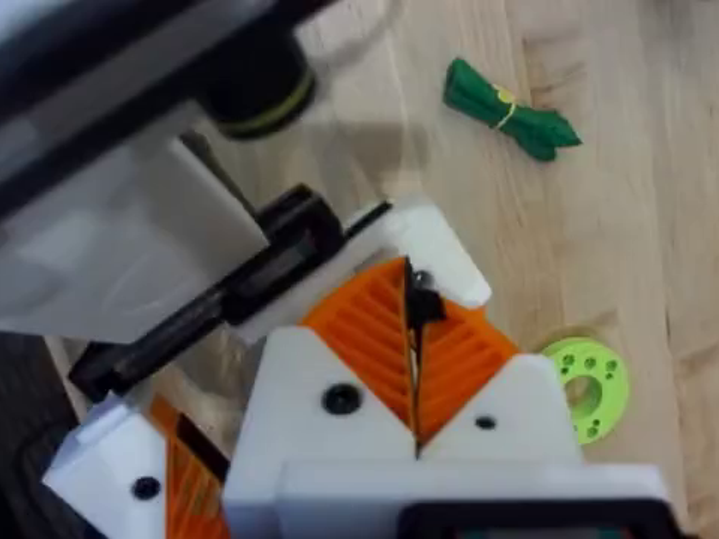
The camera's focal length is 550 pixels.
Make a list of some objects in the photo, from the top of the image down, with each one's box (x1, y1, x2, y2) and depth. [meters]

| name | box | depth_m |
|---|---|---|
| green cloth bundle | [443, 58, 581, 162] | 0.373 |
| lime green ring | [541, 337, 631, 445] | 0.434 |

